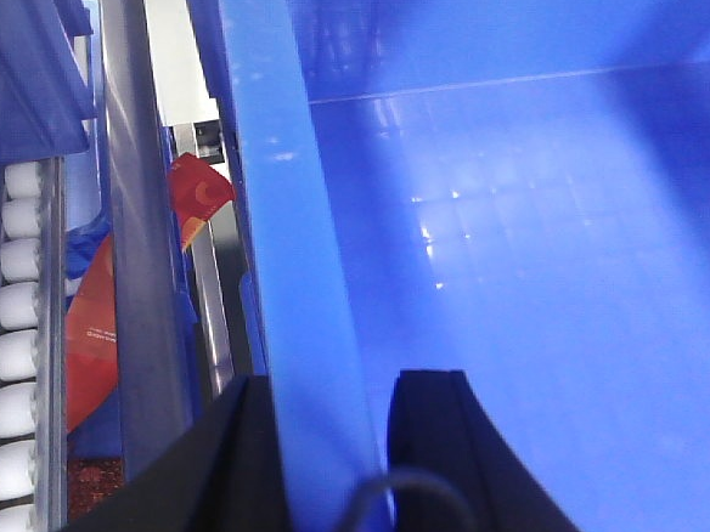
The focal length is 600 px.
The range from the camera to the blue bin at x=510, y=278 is 29.1 centimetres.
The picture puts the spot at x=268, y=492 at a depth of 8.5 centimetres.
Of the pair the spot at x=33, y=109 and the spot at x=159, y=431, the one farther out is the spot at x=33, y=109.
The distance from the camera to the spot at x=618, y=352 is 28.1 centimetres.
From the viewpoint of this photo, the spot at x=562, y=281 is 29.3 centimetres away.
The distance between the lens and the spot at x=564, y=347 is 27.9 centimetres.
